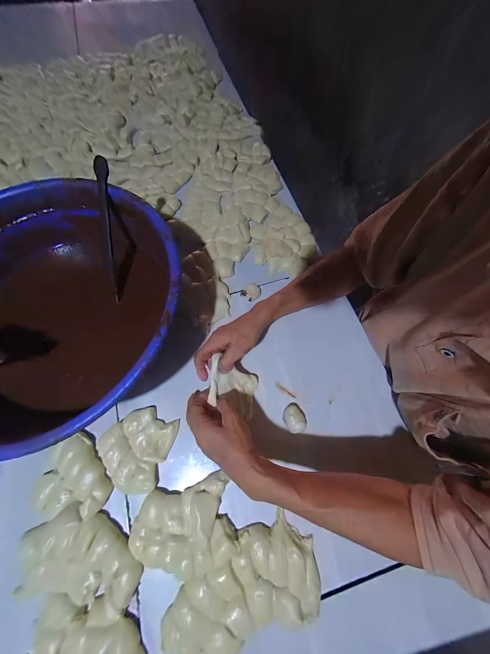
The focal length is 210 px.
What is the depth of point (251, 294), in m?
0.446
